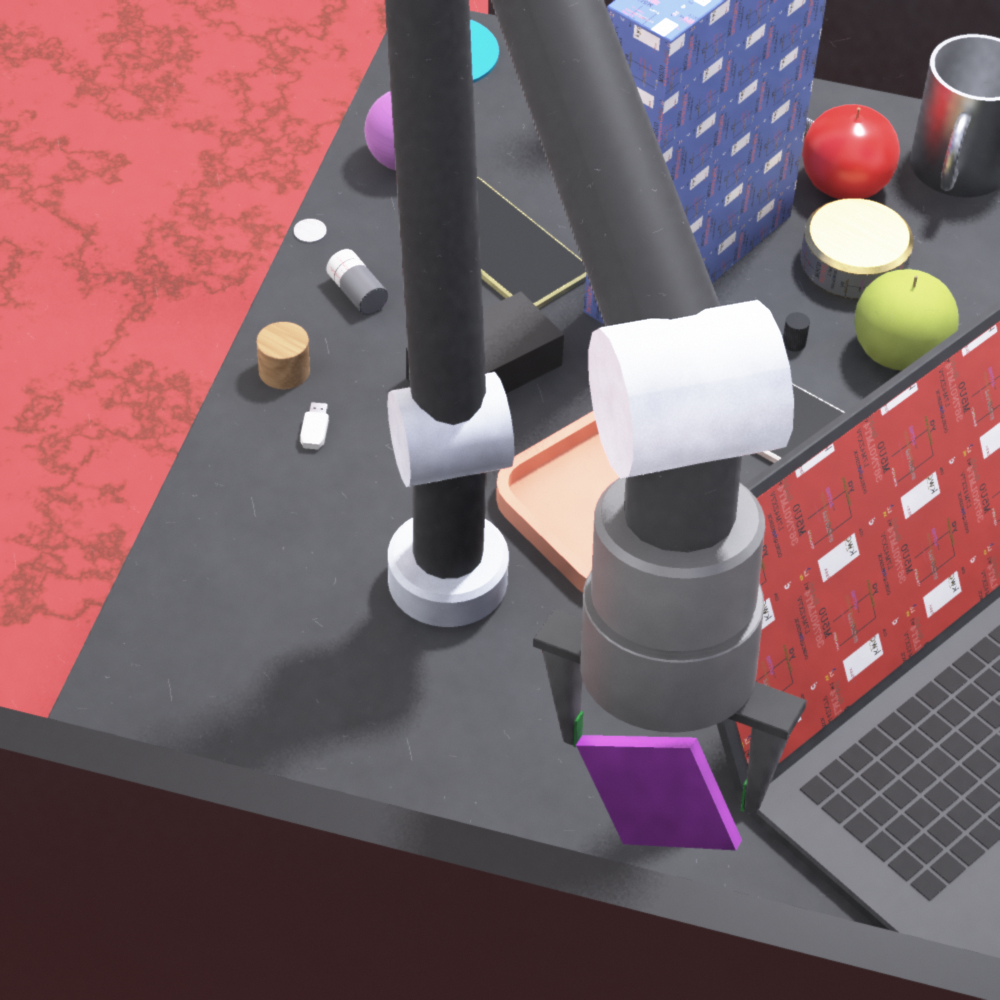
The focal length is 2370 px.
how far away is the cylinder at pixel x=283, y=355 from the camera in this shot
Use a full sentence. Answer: The cylinder at pixel x=283, y=355 has a depth from the camera of 1.75 m.
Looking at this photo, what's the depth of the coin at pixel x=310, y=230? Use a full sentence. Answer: The photo places the coin at pixel x=310, y=230 at a depth of 1.88 m.
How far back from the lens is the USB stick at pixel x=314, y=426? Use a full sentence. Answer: The USB stick at pixel x=314, y=426 sits 1.73 m from the camera.
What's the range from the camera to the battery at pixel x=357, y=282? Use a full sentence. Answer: Relative to the camera, the battery at pixel x=357, y=282 sits at a depth of 1.81 m.
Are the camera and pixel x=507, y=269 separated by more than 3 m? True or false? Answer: false
